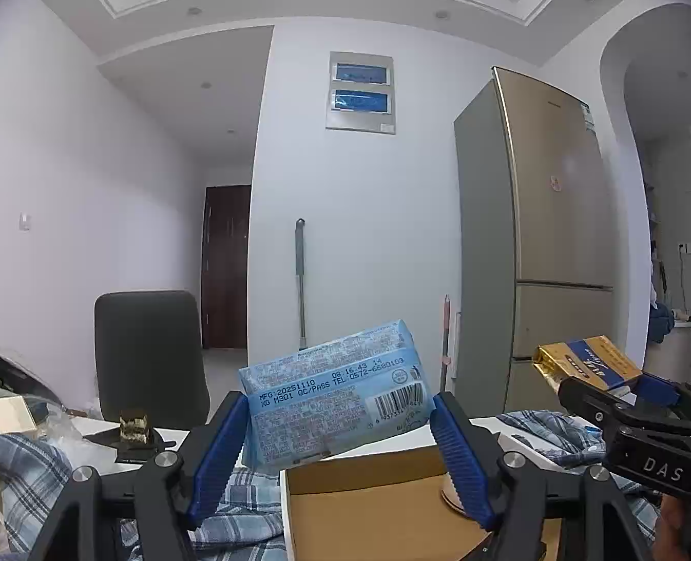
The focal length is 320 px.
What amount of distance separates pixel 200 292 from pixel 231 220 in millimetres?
1008

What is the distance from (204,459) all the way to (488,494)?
7.6 cm

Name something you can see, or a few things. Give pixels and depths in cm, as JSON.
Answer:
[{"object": "light blue tissue pack", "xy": [336, 393], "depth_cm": 11.5}, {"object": "open cardboard box", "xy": [371, 532], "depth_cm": 19.2}]

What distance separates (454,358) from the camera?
1.367 m

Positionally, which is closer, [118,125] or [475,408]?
[475,408]

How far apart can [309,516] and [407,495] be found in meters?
0.095

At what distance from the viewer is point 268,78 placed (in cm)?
133.1

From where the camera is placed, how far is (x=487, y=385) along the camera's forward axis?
1.056 meters

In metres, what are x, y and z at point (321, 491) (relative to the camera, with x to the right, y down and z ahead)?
(-0.022, 0.193, 0.242)

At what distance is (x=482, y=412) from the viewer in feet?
3.505

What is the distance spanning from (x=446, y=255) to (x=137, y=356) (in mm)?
1286

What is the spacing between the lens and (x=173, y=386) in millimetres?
857

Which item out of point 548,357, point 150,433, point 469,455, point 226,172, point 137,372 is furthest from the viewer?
point 226,172

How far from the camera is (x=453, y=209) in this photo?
1.390m

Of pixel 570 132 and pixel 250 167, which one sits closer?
pixel 570 132

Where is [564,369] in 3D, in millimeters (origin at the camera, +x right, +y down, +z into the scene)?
(136, 51, 155)

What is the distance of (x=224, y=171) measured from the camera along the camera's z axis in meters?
3.825

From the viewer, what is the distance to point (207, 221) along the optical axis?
12.514ft
